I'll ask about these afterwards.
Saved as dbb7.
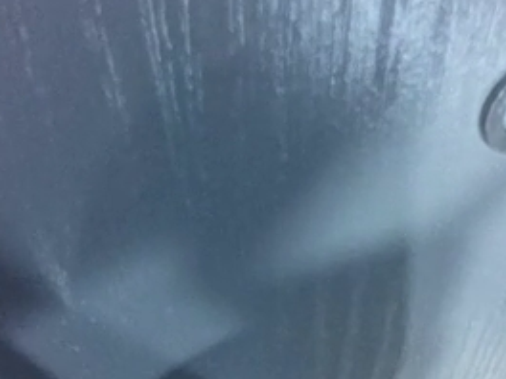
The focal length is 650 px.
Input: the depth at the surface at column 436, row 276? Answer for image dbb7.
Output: approx. 81mm
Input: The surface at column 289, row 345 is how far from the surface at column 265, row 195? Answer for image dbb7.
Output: approx. 25mm
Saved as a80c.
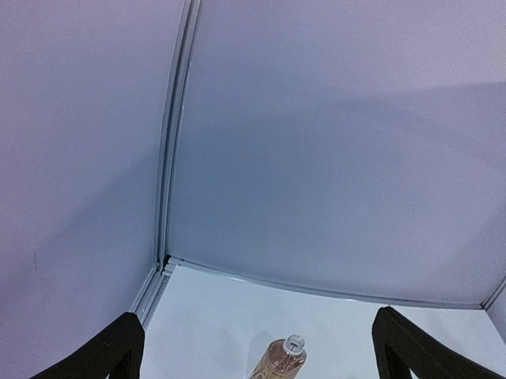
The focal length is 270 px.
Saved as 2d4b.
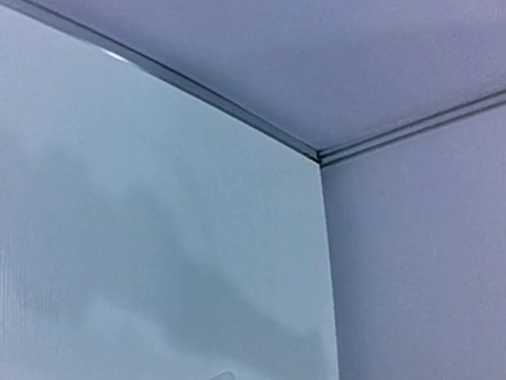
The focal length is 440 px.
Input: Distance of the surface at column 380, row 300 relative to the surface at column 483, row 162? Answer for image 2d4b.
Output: approx. 347mm
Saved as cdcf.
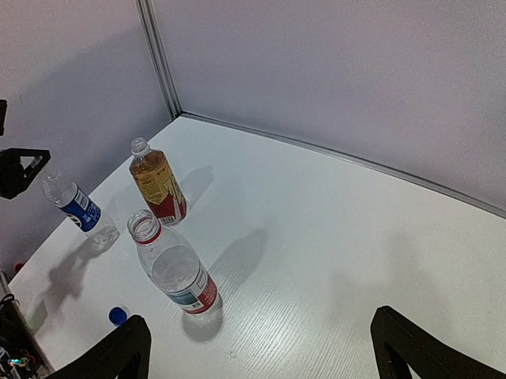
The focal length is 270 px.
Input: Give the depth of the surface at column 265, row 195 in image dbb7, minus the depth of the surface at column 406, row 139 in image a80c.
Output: -480mm
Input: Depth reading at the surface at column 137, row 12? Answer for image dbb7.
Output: approx. 46mm
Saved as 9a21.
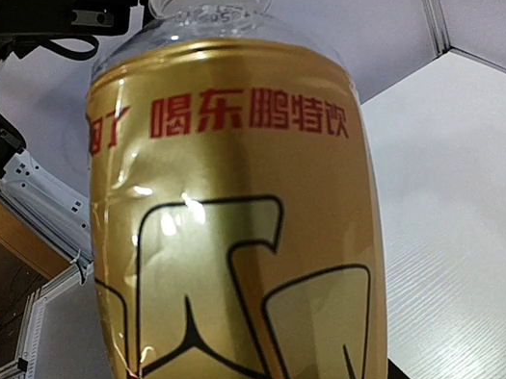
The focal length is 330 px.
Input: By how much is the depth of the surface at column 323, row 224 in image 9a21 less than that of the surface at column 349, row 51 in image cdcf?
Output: 402mm
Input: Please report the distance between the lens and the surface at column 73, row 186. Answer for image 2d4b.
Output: approx. 519mm
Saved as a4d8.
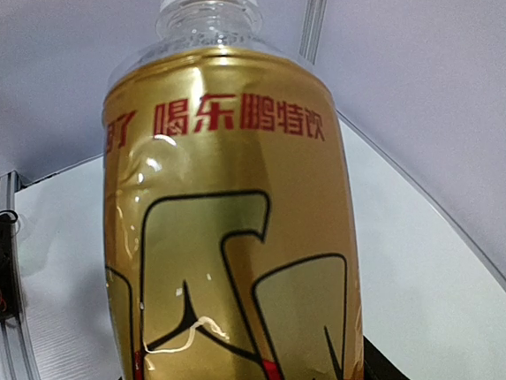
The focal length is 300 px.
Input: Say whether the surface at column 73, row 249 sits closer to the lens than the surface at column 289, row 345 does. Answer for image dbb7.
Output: yes
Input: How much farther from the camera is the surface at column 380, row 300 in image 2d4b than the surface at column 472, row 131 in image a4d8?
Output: 436mm
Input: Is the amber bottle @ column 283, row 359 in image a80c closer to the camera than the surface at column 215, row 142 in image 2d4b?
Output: yes
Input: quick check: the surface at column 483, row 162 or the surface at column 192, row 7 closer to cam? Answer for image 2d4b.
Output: the surface at column 192, row 7
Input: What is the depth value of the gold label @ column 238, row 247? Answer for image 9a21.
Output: approx. 53mm
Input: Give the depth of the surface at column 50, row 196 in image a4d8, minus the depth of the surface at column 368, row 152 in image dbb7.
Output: 418mm
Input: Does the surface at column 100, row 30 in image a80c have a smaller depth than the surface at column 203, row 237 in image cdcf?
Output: yes
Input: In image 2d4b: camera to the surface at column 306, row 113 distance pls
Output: approx. 822mm
